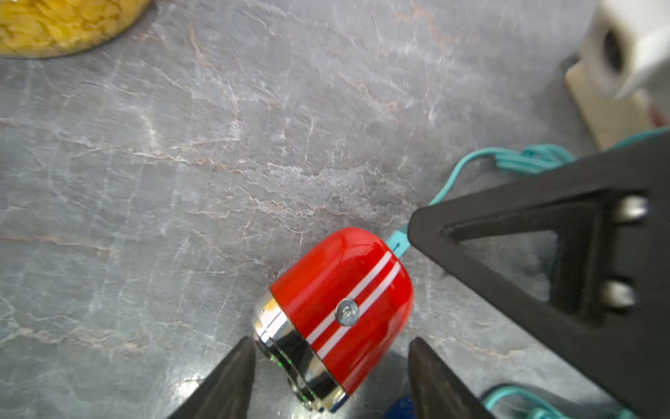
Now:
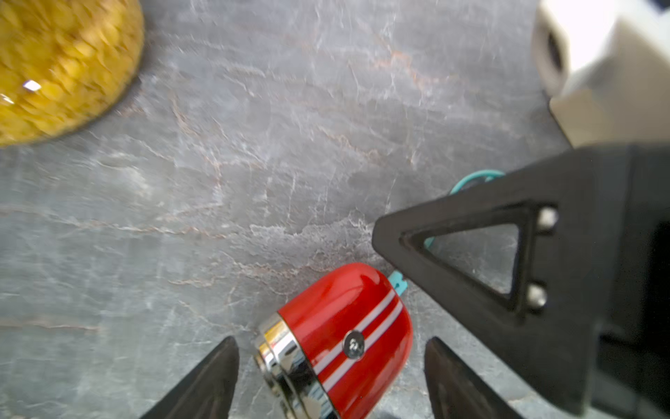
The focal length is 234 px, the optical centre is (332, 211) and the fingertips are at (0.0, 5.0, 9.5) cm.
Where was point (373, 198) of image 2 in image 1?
[390, 148]
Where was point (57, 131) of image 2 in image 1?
[71, 44]
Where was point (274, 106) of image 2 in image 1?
[295, 48]
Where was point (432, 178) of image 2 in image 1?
[449, 135]
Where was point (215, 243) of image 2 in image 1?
[231, 177]
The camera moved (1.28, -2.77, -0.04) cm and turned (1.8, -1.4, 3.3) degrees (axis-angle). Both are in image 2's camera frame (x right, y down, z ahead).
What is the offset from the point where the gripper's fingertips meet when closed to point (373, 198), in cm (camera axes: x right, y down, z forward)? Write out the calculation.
Match in image 1: (390, 148)
Lens distortion: small, but non-square pixels can throw off triangulation
Depth by eye ≈ 15.4 cm
Right of the camera = (x - centre x) * depth / focal length = (373 - 332) * 15.4 / 234 = 2.7 cm
Down from the camera = (y - centre y) * depth / focal length = (198 - 211) * 15.4 / 234 = -0.9 cm
From the fingertips = (right, down, depth) - fingertips = (2.7, -0.9, 15.4) - (0.0, 5.0, 9.5) = (2.7, -5.9, 5.9) cm
Between the fingers? no
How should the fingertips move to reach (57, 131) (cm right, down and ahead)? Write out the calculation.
Match in image 1: (71, 44)
Lens distortion: small, but non-square pixels can throw off triangulation
Depth by eye ≈ 12.3 cm
Right of the camera ≈ -14.5 cm
Down from the camera ≈ -4.0 cm
From the fingertips = (right, down, depth) - fingertips = (-14.5, -4.0, 12.3) - (0.0, 5.0, 9.5) = (-14.5, -9.0, 2.8) cm
Between the fingers? no
